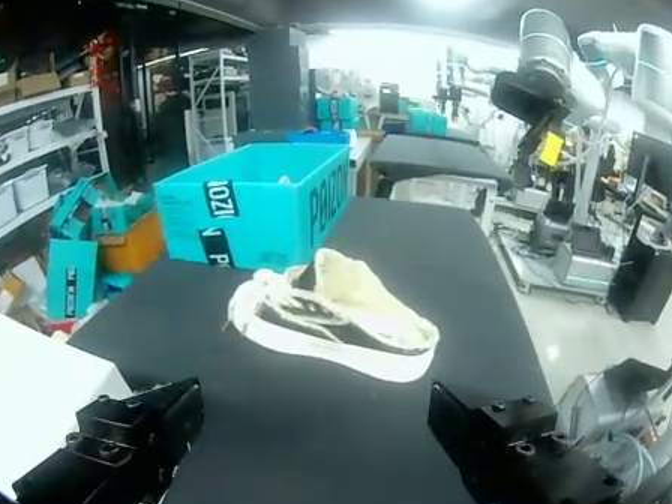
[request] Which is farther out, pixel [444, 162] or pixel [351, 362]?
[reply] Pixel [444, 162] is the more distant one.
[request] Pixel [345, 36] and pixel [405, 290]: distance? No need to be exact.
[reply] 4.80 m
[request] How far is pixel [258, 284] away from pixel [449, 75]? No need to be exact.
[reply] Just about 1.51 m.
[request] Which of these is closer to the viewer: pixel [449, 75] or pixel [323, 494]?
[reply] Pixel [323, 494].
